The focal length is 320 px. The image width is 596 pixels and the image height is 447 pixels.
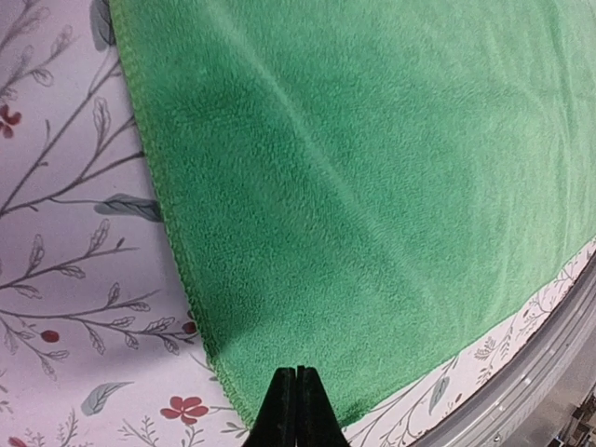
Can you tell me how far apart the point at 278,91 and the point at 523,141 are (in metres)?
0.162

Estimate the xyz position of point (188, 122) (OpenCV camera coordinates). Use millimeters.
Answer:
(-35, -31, 96)

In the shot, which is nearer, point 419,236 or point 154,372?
point 154,372

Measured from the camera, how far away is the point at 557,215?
0.196 metres

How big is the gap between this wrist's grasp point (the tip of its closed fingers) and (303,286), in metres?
0.037

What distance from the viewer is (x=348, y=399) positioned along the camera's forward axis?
5.51 inches

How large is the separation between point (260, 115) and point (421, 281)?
0.349 feet

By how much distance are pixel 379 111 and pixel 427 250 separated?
6.9 centimetres

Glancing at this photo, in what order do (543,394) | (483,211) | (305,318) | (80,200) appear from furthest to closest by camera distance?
(543,394) > (483,211) > (305,318) > (80,200)

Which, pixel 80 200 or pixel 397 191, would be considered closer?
pixel 80 200

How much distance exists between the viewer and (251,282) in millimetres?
113

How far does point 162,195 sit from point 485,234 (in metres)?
0.165

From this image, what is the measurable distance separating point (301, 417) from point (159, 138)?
0.303 feet

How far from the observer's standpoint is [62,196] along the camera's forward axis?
0.087 meters

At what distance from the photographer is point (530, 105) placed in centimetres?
16.0

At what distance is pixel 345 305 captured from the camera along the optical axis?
13.0 cm

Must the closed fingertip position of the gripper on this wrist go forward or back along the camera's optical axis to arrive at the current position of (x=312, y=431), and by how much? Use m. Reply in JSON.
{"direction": "back", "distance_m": 0.034}

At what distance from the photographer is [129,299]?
10.1cm

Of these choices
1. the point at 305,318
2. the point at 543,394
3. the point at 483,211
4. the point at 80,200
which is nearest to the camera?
the point at 80,200

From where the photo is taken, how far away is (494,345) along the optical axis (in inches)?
7.54

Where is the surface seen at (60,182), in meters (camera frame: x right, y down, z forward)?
(-0.078, -0.012, 0.086)

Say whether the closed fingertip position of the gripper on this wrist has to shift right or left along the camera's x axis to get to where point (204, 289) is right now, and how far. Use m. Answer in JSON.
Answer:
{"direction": "left", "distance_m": 0.032}

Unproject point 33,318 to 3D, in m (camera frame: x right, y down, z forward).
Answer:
(-0.098, 0.038, 0.088)

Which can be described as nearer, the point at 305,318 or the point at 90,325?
the point at 90,325

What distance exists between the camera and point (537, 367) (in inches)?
9.70

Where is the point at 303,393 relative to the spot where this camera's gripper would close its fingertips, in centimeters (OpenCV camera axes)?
(0.2, -0.5, -1.8)

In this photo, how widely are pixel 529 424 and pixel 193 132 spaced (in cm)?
51.0
